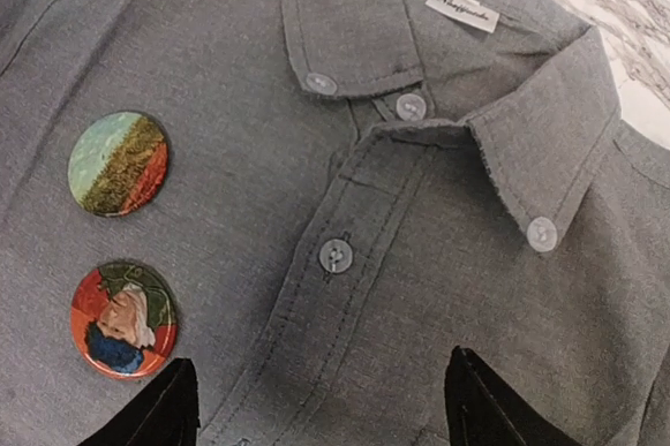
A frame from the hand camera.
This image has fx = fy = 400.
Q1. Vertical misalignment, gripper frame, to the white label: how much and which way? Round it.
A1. About 0.09 m up.

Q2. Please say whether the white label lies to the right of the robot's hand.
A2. Yes.

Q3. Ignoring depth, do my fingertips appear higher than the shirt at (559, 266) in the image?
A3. No.

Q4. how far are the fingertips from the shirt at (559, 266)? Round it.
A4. Around 0.11 m to the shirt.

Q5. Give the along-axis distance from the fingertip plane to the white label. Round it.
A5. 0.12 m from the fingertips.

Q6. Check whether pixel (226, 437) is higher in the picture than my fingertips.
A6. No.

